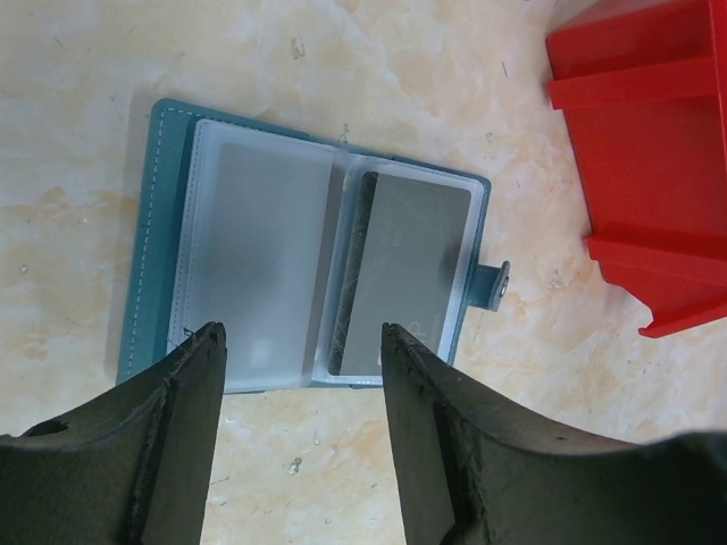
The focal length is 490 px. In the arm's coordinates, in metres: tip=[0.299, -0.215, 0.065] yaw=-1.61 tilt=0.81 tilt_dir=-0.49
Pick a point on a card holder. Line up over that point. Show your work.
Card holder: pixel (262, 256)
Where the gripper would land: (260, 309)
Error right in the image ≈ 0.001 m
Error up in the image ≈ 0.020 m
Image right, in the arm's axes = (cos(yaw), sin(yaw)) = (cos(-1.61), sin(-1.61)) = (-0.039, -0.999)
Image up, in the arm's axes = (-sin(yaw), cos(yaw)) = (0.999, -0.039)
Move = error right × image right + error up × image up = 0.001 × (-0.039, -0.999) + 0.020 × (0.999, -0.039) = (0.020, -0.002) m
Target = tip + move = (0.299, -0.215) + (0.020, -0.002) = (0.319, -0.217) m
Distance to move = √(0.020² + (-0.002)²) = 0.02010 m
Already lined up (within 0.02 m)? 0.02010 ≥ 0.02, so no
